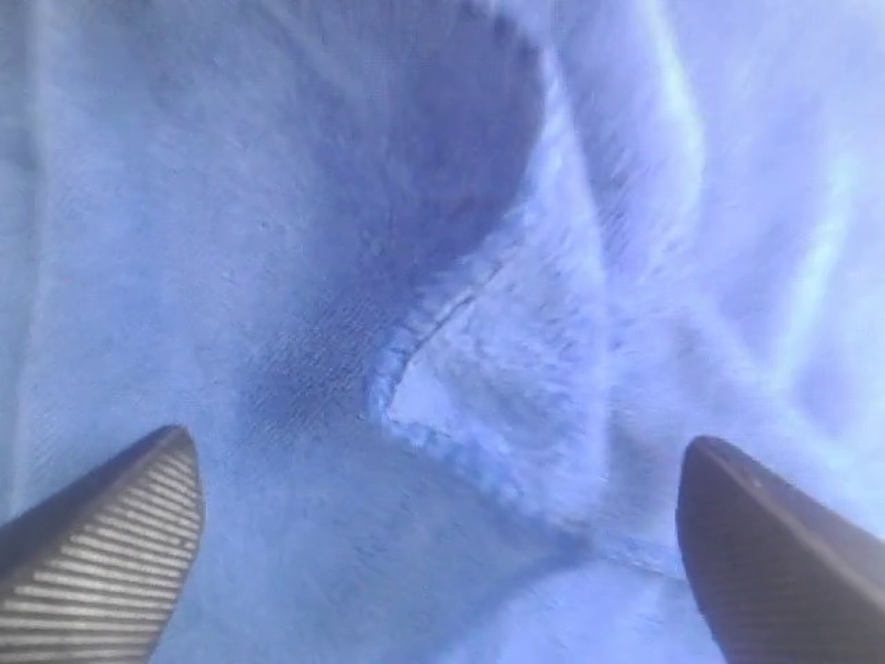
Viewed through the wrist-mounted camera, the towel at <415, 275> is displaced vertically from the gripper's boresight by 29 millimetres up.
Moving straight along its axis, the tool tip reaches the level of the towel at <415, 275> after 29 millimetres.
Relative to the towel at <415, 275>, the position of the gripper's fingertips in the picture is lower.
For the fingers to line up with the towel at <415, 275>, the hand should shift 4 millimetres to the left.
